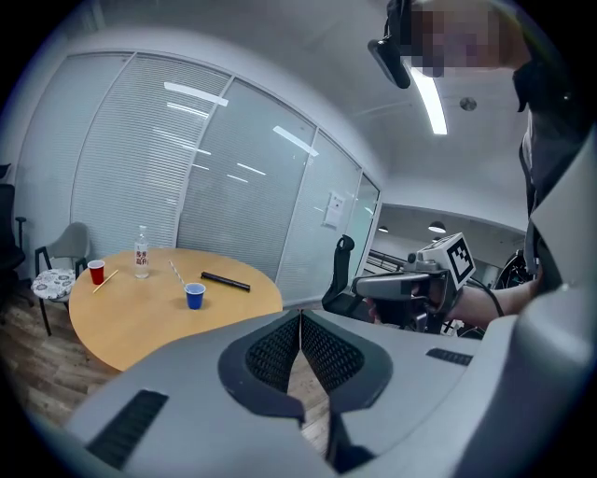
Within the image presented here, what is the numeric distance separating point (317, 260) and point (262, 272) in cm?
83.1

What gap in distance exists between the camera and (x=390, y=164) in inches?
107.82

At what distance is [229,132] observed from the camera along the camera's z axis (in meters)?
0.983

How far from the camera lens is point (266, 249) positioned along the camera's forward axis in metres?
1.484

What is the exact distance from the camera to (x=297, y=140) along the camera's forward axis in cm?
136.4

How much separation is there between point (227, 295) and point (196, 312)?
17.2cm

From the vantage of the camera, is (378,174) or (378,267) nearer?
(378,174)

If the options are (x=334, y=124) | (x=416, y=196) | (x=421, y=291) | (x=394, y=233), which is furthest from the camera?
(x=394, y=233)

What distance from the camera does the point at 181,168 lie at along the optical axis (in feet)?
2.814

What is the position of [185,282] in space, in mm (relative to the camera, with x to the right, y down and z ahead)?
(-522, 192, 537)

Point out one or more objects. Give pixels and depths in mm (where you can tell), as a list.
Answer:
- round counter (139, 322)
- blue cup (195, 294): 397 mm
- bottle (142, 252)
- straw (176, 273)

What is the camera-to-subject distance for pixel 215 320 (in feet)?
1.305

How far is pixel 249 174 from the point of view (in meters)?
1.191

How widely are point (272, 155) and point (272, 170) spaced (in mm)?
153

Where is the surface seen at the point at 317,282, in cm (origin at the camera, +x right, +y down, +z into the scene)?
(30.4, 64.4, 212.5)

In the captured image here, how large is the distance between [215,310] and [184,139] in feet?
4.203

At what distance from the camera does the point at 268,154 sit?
1.236 meters

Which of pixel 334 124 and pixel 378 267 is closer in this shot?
pixel 334 124
